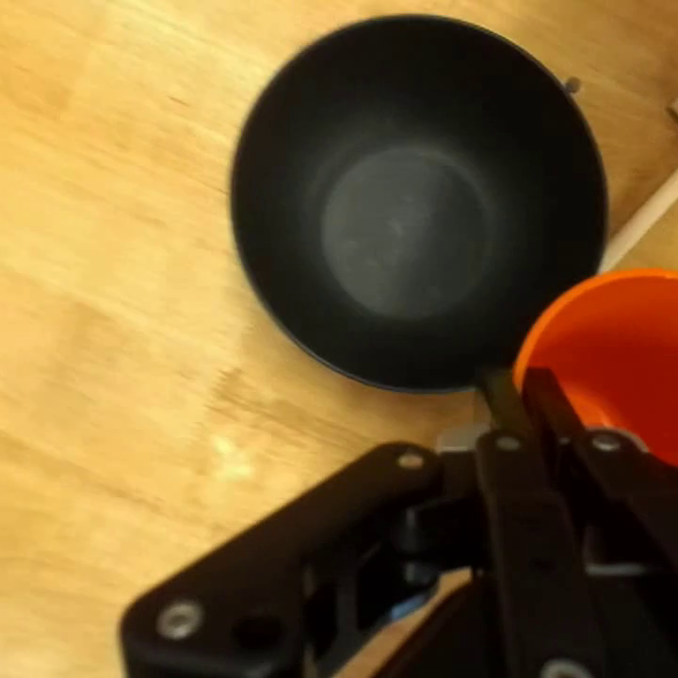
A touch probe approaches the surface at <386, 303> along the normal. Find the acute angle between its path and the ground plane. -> Approximately 87°
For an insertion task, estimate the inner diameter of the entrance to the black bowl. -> Approximately 15.9 cm
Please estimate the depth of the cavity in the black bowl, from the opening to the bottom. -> Approximately 5.9 cm
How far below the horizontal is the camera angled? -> Approximately 87°
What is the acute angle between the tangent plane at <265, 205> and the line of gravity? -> Approximately 28°
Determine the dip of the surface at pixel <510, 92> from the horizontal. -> Approximately 65°
